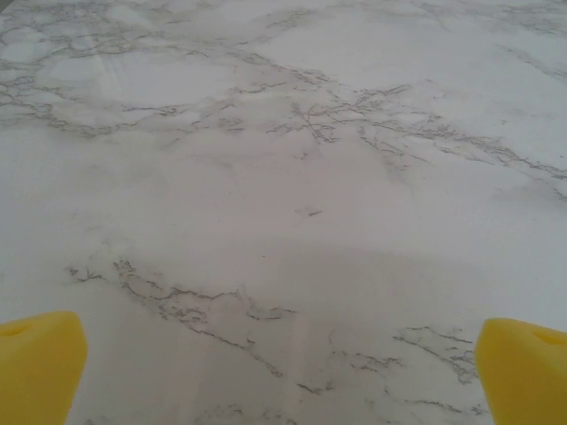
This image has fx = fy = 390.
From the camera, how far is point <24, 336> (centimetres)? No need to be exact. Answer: 8
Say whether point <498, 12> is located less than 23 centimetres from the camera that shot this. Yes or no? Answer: no
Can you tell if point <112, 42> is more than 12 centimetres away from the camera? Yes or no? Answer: yes
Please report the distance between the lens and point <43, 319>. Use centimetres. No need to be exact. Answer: 9
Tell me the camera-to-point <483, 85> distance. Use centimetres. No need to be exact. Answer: 25
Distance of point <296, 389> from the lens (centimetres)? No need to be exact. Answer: 14
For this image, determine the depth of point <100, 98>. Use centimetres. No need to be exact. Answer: 23
